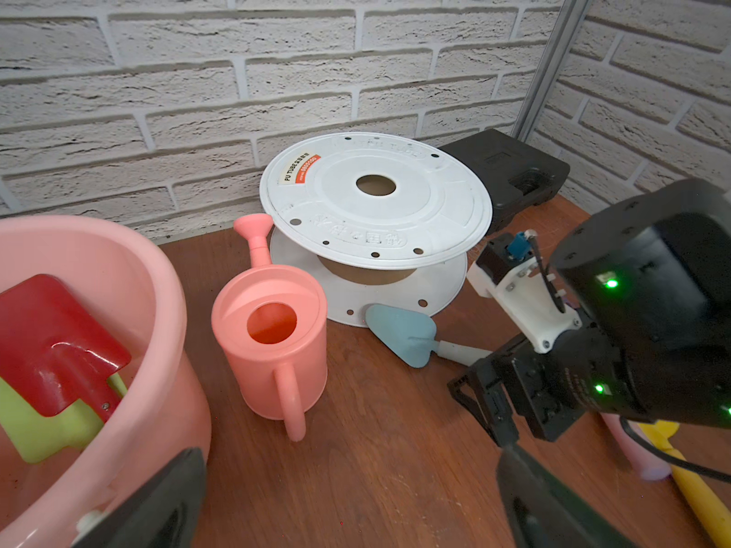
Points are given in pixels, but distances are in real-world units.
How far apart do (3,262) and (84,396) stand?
106 millimetres

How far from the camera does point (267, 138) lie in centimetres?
47.1

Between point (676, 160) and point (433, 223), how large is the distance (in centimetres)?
45.5

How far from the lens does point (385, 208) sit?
0.383 m

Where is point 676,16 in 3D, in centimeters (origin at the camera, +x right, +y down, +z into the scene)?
(45.6, -35.5, 48.5)

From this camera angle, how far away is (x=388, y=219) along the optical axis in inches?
14.56

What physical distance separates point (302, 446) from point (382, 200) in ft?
0.903

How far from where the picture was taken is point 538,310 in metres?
0.224

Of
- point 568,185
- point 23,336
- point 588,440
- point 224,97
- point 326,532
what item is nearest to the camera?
point 23,336

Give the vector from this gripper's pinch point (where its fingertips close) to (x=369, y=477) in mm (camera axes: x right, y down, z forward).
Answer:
(7, 126, 190)

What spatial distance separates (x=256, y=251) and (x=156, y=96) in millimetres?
242

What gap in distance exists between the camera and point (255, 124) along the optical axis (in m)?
0.451

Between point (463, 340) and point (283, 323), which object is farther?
point (463, 340)

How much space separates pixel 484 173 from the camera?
1.784 ft

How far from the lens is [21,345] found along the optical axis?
0.682ft

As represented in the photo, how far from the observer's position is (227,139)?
1.458 ft

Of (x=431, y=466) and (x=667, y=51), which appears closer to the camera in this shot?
(x=431, y=466)

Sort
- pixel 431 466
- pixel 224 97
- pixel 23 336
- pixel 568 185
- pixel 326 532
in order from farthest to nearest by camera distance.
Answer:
pixel 568 185, pixel 224 97, pixel 431 466, pixel 326 532, pixel 23 336

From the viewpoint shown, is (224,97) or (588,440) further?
(224,97)

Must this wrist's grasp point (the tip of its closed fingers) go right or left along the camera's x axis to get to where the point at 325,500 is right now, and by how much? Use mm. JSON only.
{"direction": "left", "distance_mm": 32}

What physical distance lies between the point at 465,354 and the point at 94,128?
50.9 cm

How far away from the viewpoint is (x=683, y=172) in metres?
0.514

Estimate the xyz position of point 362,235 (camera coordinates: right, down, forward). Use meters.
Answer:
(-0.004, -0.039, 0.346)

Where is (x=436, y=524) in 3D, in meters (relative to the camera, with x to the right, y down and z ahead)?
(0.062, 0.206, 0.267)

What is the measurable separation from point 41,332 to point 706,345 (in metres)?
0.391

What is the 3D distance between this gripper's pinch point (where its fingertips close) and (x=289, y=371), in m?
0.152

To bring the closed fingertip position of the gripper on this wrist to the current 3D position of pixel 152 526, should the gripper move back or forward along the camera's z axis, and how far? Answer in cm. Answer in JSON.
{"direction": "back", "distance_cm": 2.8}
